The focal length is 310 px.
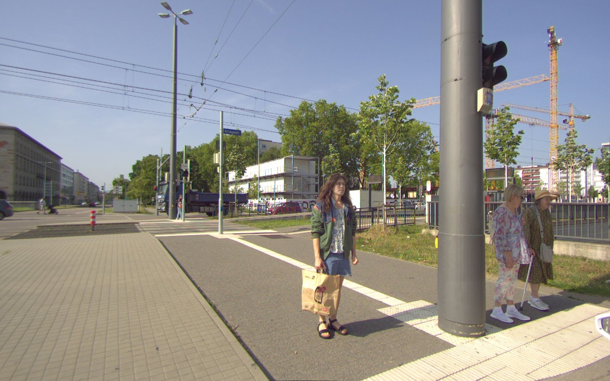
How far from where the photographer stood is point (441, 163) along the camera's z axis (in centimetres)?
347

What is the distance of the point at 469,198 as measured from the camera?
337 cm

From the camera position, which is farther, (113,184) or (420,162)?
(113,184)

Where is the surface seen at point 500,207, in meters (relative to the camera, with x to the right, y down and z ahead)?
(2.44, 0.18, 3.95)

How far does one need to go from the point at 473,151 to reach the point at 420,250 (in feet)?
19.9

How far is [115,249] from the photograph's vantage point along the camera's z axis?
7.34m

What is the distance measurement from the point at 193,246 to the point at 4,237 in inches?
282

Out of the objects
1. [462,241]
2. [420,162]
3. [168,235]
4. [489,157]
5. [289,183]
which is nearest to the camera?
[462,241]

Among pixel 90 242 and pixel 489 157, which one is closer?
pixel 90 242

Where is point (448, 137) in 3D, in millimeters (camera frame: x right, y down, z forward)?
(1546, -582, 3434)

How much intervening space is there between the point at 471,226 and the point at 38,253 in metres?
8.44

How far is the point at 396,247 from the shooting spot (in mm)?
9353

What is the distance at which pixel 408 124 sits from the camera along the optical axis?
11453mm

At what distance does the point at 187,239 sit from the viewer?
9.74m

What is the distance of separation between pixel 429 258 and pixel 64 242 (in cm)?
943

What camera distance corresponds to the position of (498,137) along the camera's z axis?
57.5ft

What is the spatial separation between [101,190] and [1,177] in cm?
6295

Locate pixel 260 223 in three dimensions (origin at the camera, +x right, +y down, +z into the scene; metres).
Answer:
(-2.60, 1.67, 17.53)

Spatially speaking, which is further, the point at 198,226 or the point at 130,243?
the point at 198,226

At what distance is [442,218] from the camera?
346 cm

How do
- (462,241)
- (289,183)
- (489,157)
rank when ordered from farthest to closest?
(289,183)
(489,157)
(462,241)

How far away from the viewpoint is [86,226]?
1488 centimetres

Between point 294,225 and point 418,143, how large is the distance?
5387 cm
